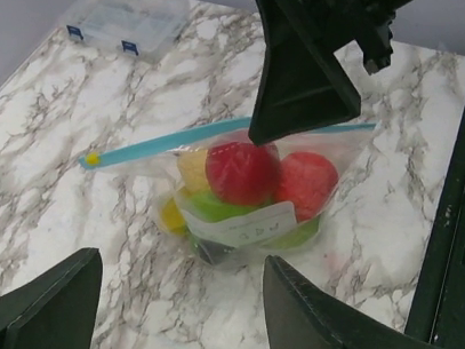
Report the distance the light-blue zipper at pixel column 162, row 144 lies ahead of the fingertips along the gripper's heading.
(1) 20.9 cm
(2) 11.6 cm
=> (1) 20.9 cm
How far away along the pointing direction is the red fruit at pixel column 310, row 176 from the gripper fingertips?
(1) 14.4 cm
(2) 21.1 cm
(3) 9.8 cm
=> (2) 21.1 cm
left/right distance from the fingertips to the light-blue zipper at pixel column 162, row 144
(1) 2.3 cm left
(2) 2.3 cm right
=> (1) 2.3 cm left
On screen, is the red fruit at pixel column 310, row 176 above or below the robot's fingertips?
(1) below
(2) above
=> (2) above
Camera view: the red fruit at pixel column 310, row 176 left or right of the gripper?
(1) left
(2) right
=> (2) right
